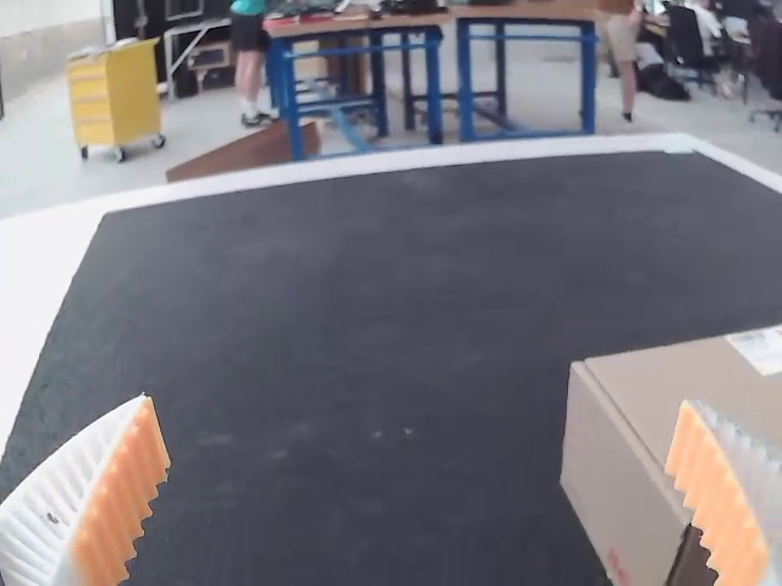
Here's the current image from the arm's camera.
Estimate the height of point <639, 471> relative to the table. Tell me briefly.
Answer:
It's 0.085m up.
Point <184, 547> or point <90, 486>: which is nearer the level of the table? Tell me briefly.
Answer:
It's point <184, 547>.
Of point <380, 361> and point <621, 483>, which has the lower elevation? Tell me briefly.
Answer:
It's point <380, 361>.
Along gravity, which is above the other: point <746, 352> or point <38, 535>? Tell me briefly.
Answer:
It's point <38, 535>.
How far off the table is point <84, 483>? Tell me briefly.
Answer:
Its height is 0.206m.
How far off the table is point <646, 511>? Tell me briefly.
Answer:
Its height is 0.070m.
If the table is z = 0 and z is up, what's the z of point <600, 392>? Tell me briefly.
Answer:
Its height is 0.090m.
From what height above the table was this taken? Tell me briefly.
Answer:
It's 0.276m up.
